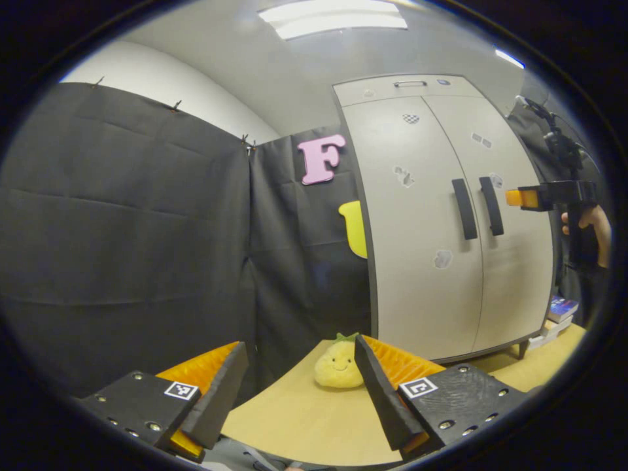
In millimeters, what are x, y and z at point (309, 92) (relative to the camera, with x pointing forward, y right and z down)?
(2104, -9, -2085)

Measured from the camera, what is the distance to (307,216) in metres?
1.16

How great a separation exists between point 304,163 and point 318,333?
1.16 m

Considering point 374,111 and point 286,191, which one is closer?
point 374,111

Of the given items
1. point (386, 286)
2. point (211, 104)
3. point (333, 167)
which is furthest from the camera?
point (211, 104)

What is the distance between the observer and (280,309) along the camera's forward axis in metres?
1.12

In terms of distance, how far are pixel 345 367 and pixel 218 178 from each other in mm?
1149

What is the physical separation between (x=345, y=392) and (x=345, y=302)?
59.5 centimetres

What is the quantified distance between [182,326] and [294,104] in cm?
296.7

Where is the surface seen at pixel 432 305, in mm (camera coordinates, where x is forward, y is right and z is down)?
(410, 280, 183)

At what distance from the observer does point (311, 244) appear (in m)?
1.13

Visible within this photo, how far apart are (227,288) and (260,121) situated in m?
2.57

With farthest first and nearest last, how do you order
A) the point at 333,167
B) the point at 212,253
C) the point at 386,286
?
1. the point at 333,167
2. the point at 212,253
3. the point at 386,286

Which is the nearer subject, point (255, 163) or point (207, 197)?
point (207, 197)

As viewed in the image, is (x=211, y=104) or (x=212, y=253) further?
(x=211, y=104)

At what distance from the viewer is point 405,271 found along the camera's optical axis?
44.6cm

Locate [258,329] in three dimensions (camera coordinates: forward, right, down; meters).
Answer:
(1.110, -0.328, 0.642)

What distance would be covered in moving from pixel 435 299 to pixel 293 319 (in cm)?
89.8

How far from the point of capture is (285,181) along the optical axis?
123.2cm

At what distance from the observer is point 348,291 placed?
1.05 m

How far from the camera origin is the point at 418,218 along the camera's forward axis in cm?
44.3

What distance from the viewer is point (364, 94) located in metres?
0.52

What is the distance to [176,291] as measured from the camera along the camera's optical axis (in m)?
0.68
